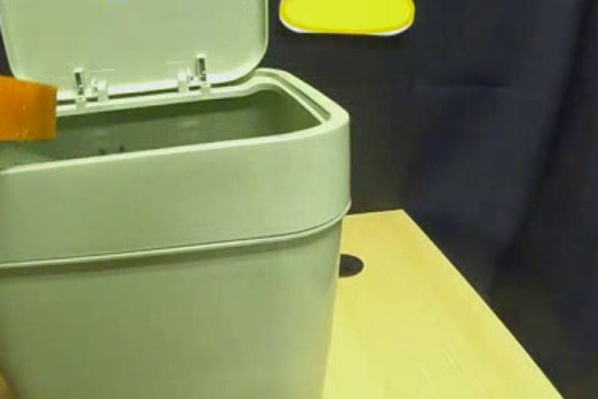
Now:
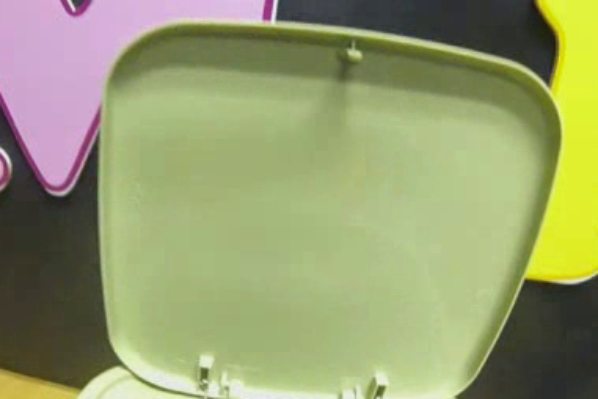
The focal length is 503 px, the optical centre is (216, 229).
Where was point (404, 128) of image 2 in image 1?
out of view
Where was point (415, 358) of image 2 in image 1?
[222, 41]
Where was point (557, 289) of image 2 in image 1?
[380, 43]
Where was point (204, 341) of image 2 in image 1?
[74, 58]
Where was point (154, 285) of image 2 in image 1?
[37, 24]
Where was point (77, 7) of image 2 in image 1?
out of view
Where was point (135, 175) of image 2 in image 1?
out of view
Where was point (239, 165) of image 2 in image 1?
out of view
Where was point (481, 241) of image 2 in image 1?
out of view
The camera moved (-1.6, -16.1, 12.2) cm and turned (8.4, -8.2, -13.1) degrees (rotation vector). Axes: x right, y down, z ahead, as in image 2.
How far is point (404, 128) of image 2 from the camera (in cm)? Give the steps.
Same point in image 1: out of view, so can't triangulate
Estimated depth: about 17.7 cm
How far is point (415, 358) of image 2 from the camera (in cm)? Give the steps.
Same point in image 1: (222, 41)
Lens distortion: too large to triangulate
Estimated depth: about 21.7 cm
